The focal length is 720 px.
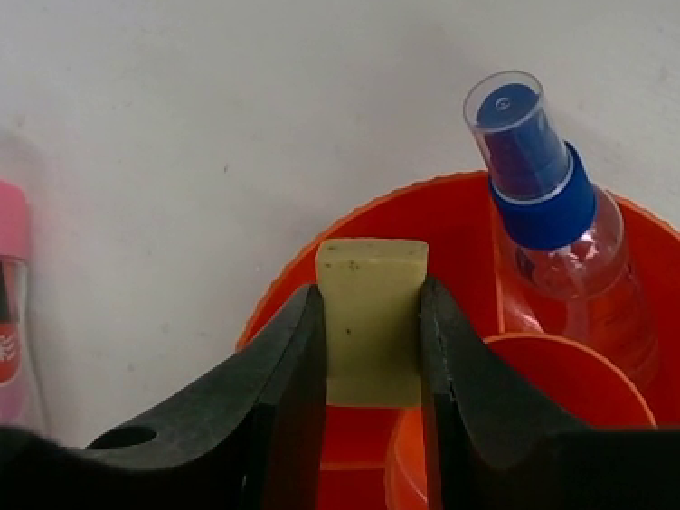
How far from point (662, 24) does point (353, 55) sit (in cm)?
13.1

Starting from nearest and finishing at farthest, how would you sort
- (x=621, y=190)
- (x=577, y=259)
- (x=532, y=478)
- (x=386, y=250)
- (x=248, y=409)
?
(x=532, y=478) → (x=248, y=409) → (x=386, y=250) → (x=577, y=259) → (x=621, y=190)

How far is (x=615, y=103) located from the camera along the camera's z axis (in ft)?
0.924

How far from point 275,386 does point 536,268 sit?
0.095 metres

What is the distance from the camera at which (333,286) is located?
135 millimetres

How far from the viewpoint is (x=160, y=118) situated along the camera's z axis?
0.960ft

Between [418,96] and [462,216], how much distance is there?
0.110 metres

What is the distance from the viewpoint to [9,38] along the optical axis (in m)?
0.302

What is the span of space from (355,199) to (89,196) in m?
0.105

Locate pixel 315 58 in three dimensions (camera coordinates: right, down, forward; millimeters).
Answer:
(-10, -81, 292)

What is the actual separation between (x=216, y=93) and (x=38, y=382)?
0.426 feet

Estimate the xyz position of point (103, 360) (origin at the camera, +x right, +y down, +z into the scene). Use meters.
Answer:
(-0.088, 0.039, 0.281)

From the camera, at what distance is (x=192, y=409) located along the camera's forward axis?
8.6cm

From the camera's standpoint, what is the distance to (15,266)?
0.266m

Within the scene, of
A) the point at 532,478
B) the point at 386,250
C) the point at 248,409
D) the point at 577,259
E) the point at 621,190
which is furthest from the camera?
the point at 621,190

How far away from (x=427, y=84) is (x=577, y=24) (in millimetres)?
69

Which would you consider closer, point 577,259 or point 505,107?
point 505,107

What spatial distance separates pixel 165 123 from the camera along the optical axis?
0.959 ft

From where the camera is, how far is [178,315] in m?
0.281

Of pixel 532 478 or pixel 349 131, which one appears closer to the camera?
pixel 532 478

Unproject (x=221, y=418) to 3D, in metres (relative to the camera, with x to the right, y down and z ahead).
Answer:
(-0.013, 0.018, 0.083)

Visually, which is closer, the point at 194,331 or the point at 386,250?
the point at 386,250

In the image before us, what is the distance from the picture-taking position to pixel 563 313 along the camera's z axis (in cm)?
17.9
